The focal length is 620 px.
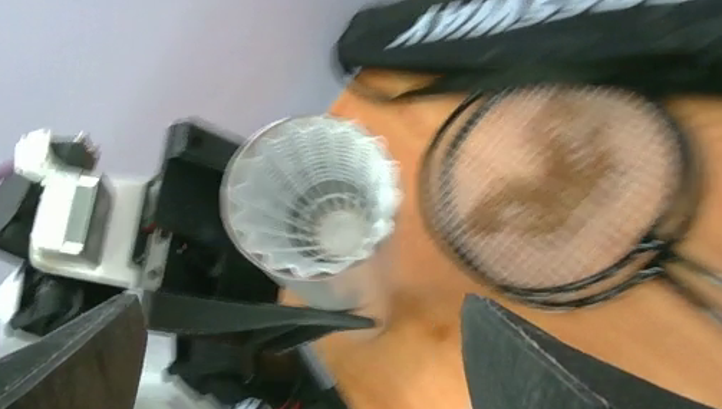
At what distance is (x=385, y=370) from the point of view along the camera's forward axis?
22.86 inches

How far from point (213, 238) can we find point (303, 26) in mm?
506

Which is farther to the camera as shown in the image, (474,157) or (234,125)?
(234,125)

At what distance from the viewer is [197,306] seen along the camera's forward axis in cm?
31.4

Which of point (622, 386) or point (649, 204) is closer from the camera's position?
point (622, 386)

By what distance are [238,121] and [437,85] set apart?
27.5 cm

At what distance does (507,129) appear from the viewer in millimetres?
597

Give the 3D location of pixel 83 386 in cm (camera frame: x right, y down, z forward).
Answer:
(-4.9, 3.2, 10.3)

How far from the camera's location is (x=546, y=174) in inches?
21.68

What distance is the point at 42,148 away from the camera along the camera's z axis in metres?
0.291

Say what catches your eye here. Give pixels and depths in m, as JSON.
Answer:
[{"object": "white shuttlecock", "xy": [310, 198], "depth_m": 0.254}]

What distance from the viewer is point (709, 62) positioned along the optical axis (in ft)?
1.558

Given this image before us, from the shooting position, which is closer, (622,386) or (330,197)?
(622,386)

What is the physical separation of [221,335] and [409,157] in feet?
1.286

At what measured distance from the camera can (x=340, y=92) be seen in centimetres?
86.2

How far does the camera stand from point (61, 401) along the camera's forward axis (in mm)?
92

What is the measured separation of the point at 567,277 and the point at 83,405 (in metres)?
0.450

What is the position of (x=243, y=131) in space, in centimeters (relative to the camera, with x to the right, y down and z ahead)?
(-15.9, -9.8, 82.1)
